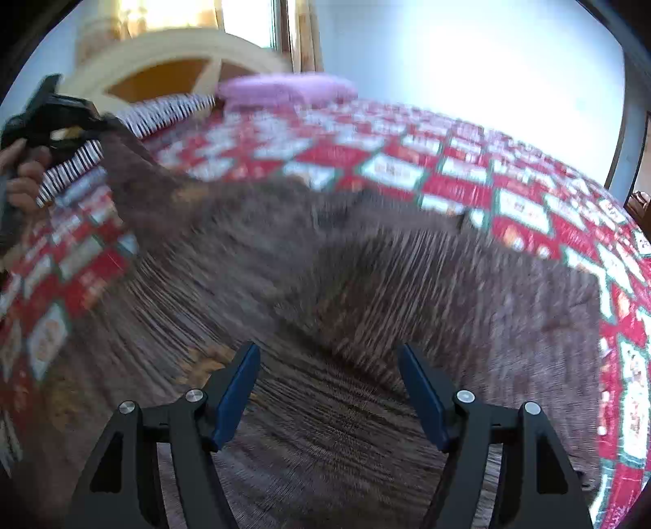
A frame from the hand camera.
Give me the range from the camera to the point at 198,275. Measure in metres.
0.177 m
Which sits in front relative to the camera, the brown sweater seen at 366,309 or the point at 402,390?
The point at 402,390
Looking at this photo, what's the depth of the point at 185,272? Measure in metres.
0.179 m
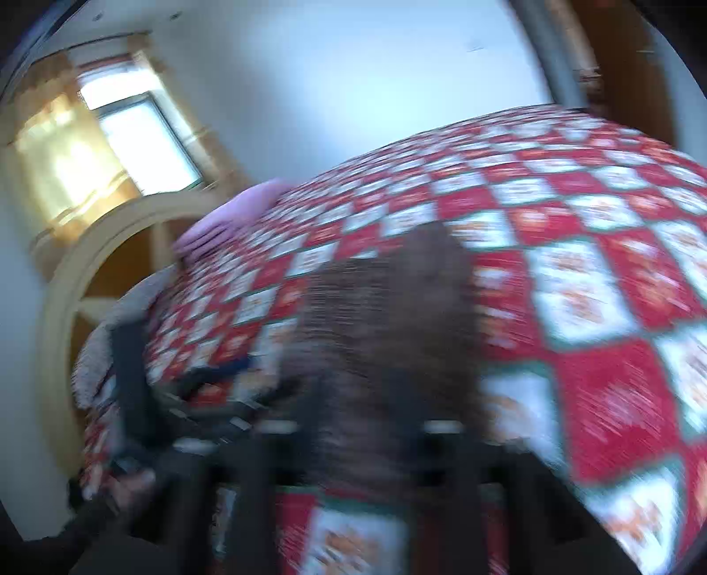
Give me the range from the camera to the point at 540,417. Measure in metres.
0.137 m
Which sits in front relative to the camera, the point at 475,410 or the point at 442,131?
The point at 475,410
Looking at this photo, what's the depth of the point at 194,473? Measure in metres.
0.055 m
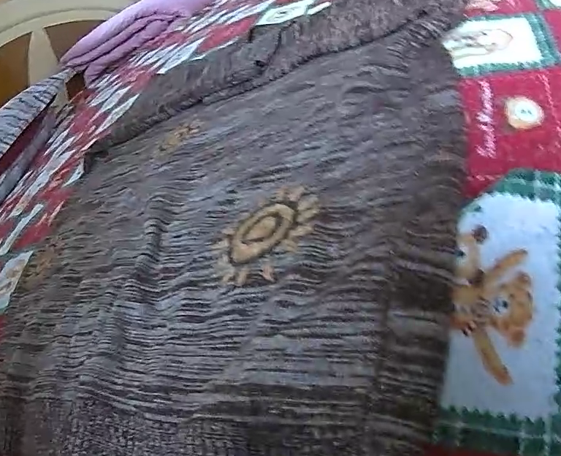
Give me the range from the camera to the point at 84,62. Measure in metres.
1.327 m
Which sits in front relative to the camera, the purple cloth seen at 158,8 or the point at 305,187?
The point at 305,187
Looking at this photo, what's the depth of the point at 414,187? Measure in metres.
0.166 m
